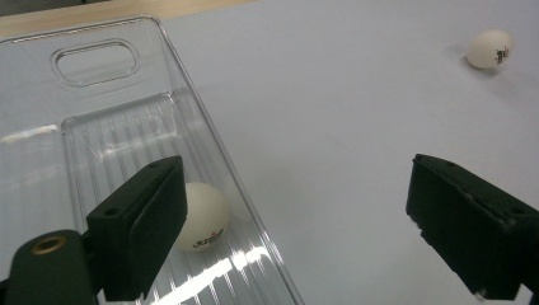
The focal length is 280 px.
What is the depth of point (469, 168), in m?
0.235
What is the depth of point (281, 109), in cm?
25.5
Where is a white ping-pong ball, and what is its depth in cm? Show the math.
Position in the image: (202, 216)
Edge pixels: (199, 250), (210, 185)
Span in pixels = √((210 - 199)² + (250 - 185)²) = 66 px
Actual span ≈ 3.8 cm
Depth = focal length × actual span / span in pixels = 280 × 3.8 / 66 = 16.1 cm
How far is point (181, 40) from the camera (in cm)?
29.6
